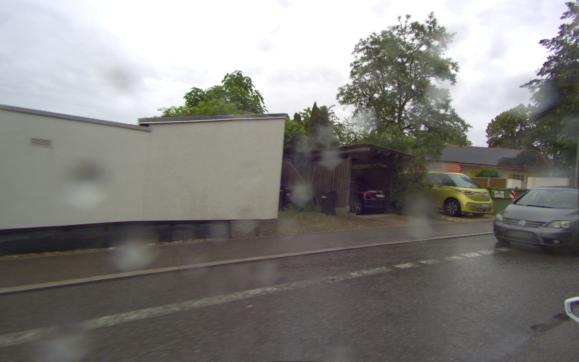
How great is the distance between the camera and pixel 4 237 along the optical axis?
192 inches

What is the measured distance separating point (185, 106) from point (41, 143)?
5.17 metres

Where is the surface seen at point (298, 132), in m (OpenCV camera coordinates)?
(0.28, -2.11, 12.92)

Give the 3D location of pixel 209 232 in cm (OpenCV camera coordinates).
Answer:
(-183, 105, 661)

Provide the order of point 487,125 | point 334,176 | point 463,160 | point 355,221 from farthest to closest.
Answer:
point 487,125
point 463,160
point 334,176
point 355,221

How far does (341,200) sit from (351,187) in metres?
0.62

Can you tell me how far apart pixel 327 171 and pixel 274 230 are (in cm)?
511

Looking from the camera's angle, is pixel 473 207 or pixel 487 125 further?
pixel 487 125

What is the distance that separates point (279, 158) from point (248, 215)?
1.56 m

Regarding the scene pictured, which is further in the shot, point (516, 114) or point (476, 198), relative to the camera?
point (516, 114)

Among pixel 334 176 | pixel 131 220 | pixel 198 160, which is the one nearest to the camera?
pixel 131 220

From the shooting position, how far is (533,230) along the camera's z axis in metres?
7.42

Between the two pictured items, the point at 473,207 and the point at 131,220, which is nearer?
the point at 131,220

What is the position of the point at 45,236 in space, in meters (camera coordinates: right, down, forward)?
(-4.25, 0.88, 5.13)

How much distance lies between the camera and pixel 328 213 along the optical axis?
10960 millimetres

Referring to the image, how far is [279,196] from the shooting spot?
7411 millimetres

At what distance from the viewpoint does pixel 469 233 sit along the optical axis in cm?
896

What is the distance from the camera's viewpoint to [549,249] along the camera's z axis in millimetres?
7124

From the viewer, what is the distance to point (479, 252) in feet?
21.5

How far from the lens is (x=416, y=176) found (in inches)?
479

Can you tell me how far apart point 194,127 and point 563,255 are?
8675 millimetres

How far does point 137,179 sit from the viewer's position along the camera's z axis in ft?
19.4

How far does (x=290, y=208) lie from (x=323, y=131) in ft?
20.7
